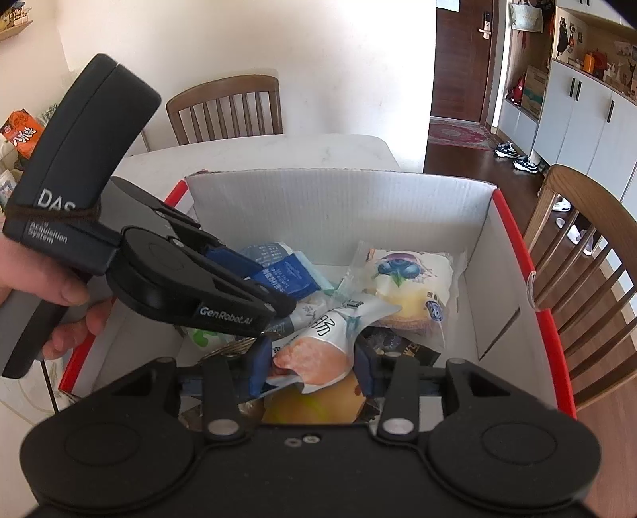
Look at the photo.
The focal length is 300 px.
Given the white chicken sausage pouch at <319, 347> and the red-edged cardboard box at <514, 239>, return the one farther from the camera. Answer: Probably the red-edged cardboard box.
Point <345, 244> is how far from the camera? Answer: It's 28.2 cm away.
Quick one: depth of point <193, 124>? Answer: It's 104.6 cm away.
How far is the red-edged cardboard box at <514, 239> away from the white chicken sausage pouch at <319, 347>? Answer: roughly 15.4 cm
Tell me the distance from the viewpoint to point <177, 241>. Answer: 13.8 cm, roughly.
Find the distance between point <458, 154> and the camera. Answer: The depth is 202.1 cm.
